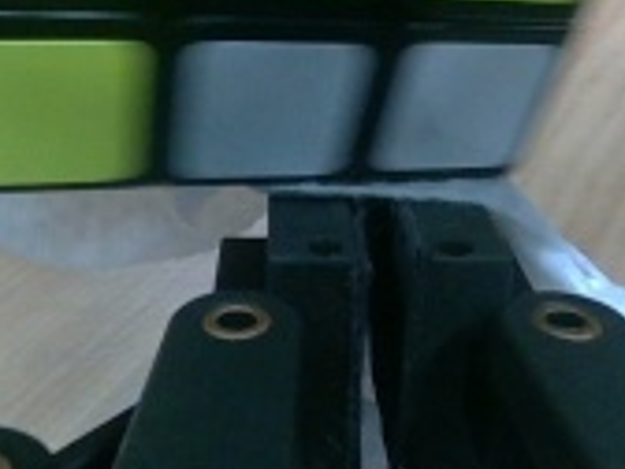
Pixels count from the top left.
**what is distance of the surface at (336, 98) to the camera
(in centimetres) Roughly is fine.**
Depth: 6 cm.

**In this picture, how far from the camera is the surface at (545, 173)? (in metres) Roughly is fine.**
Approximately 0.20 m.

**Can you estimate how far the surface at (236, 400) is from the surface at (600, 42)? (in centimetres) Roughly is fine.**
I get 20 cm.

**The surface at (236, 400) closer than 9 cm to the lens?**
yes

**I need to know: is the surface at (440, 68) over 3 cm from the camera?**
yes

